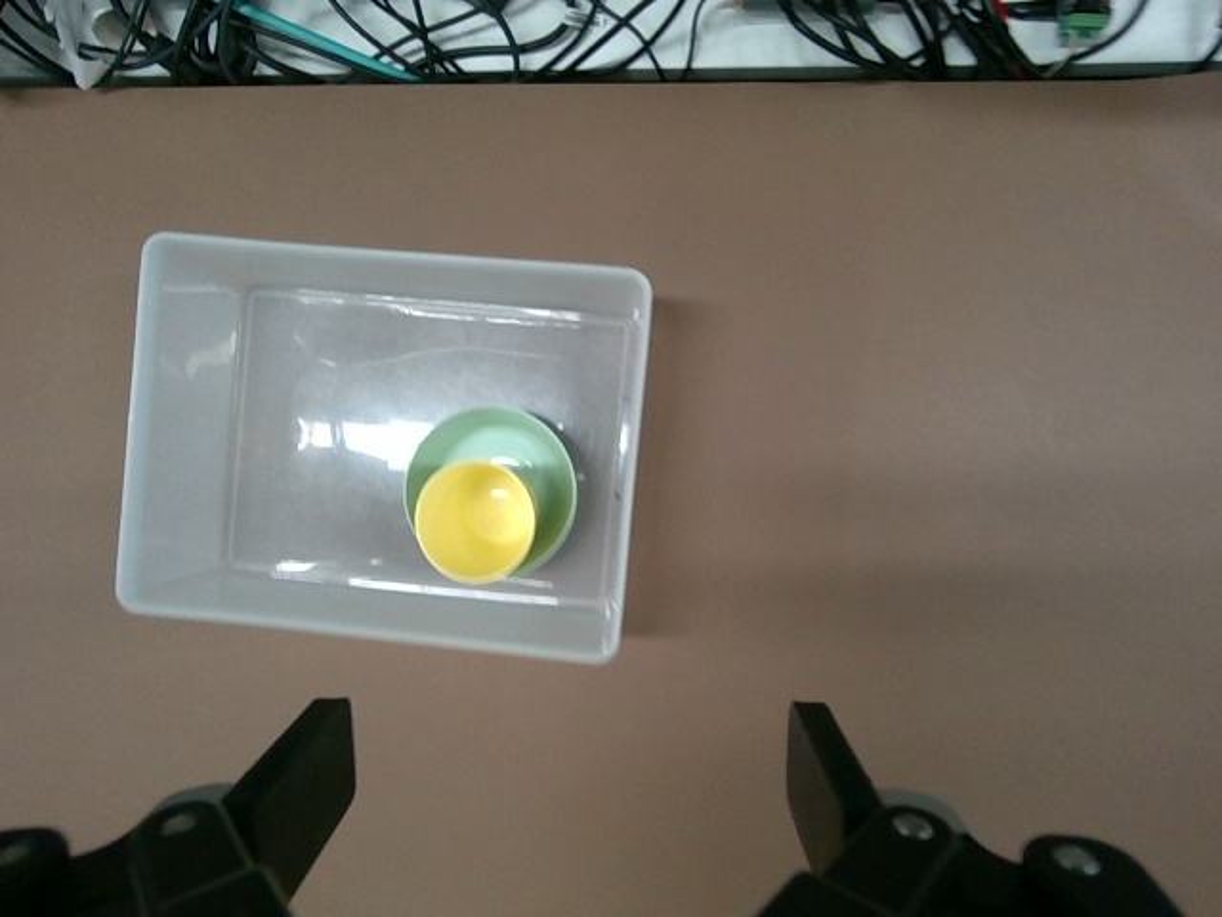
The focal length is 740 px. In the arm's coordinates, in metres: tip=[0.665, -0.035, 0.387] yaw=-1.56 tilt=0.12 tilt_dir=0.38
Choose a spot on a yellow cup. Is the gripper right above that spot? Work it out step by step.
Yellow cup: at (472, 507)
Going straight down, the gripper lands at: (623, 579)
Error right in the picture ≈ -0.095 m
Error up in the picture ≈ 0.046 m
Picture right, in the arm's axes = (cos(yaw), sin(yaw)) = (cos(-1.56), sin(-1.56)) = (0.011, -1.000)
Picture up, in the arm's axes = (-sin(yaw), cos(yaw)) = (1.000, 0.011)
Move = error right · picture right + error up · picture up = -0.095 · (0.011, -1.000) + 0.046 · (1.000, 0.011) = (0.045, 0.096) m
Goal = tip + move = (0.665, -0.035) + (0.045, 0.096) = (0.710, 0.061) m
Length of the move = √(0.045² + 0.096²) = 0.106 m
Lined up (within 0.02 m)? 0.106 ≥ 0.02, so no
